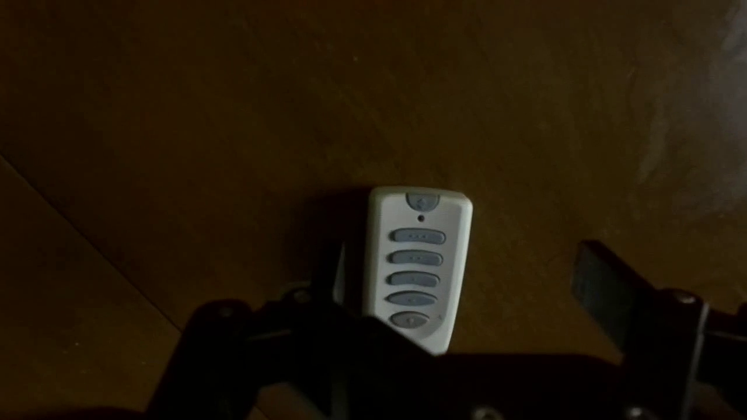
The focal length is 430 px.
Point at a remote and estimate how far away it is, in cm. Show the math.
Position in the image: (415, 256)
Edge pixels: (364, 262), (463, 275)
Size in pixels = sqrt((463 - 364)^2 + (275 - 262)^2) = 100 px
Actual size: about 5.1 cm
Depth = focal length * actual size / size in pixels = 430 * 5.1 / 100 = 21.9 cm
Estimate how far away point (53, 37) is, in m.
0.189
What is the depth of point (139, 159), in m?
0.209
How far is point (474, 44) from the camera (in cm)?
19.4
